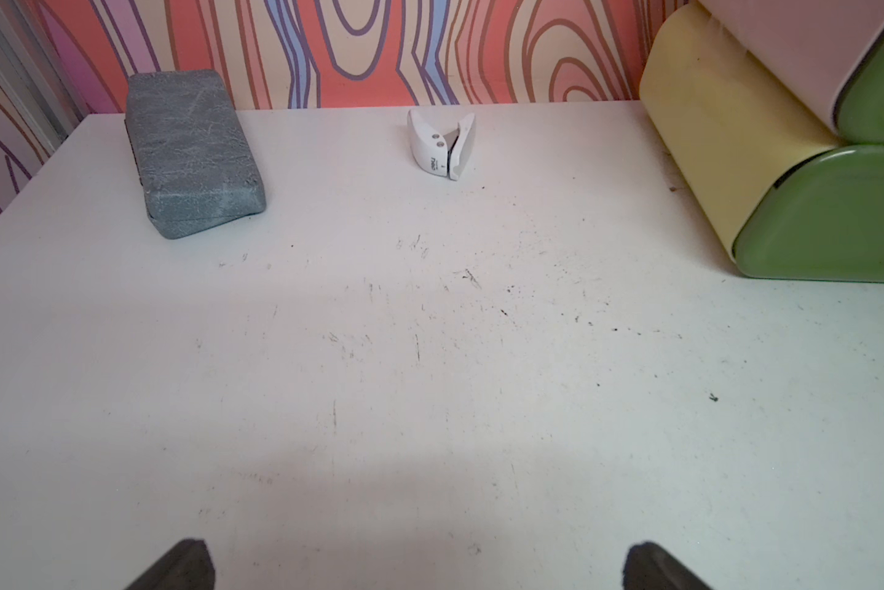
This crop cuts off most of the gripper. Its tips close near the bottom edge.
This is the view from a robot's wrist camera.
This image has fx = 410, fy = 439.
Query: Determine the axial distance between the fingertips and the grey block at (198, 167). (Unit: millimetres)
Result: 211 mm.
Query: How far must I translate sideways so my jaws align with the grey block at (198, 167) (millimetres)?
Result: Left: 144 mm.
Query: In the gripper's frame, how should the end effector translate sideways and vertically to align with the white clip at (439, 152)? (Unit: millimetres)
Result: Right: 9 mm, up: 62 mm.
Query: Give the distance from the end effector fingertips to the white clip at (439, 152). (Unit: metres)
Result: 0.257 m.
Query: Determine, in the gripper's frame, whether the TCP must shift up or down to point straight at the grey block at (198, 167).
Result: Up.
